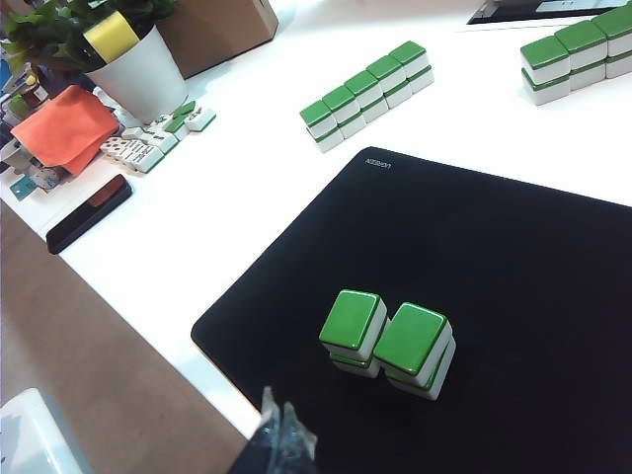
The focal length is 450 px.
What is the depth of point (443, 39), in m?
0.616
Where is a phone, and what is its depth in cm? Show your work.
Location: (104, 201)
Opposite edges: (47, 247), (126, 182)
Size in the image = √((126 - 47)² + (247 - 182)²) = 102 px
Physical size ≈ 15.5 cm
Depth = focal length · physical size / size in the image = 450 · 15.5 / 102 = 68.4 cm
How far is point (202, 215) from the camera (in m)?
0.584
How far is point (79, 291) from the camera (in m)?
2.090
